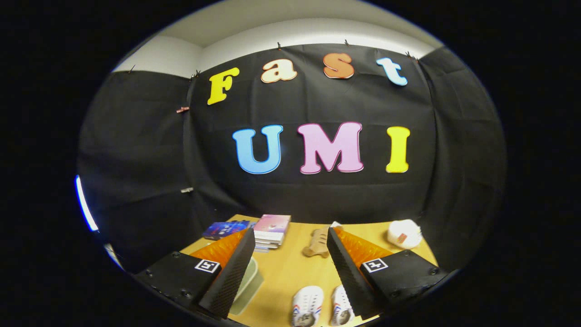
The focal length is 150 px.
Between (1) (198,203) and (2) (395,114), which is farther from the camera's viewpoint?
(1) (198,203)

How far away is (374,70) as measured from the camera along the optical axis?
603mm

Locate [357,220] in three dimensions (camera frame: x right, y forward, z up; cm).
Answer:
(37.9, 79.0, -35.1)

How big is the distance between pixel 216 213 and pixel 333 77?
4.581 ft

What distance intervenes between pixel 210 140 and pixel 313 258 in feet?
3.565

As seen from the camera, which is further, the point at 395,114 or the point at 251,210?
the point at 251,210

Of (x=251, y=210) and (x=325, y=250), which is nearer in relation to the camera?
(x=325, y=250)

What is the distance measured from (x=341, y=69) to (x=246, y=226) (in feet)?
3.744

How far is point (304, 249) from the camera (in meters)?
0.561

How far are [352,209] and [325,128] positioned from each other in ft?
1.769

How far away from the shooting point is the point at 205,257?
0.078 m

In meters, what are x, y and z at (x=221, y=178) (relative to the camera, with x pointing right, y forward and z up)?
(-0.532, 1.002, -0.078)

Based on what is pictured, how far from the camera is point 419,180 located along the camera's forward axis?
0.656 m

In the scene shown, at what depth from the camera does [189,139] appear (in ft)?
3.306

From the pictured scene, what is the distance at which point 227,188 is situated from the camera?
3.289 feet

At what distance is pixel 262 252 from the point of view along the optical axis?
0.563 m

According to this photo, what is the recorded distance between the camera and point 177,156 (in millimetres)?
924

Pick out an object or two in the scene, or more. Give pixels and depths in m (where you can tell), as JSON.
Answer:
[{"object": "storage box", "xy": [247, 286]}, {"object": "shoes", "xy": [309, 298]}, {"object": "table", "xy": [286, 272], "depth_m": 0.432}]
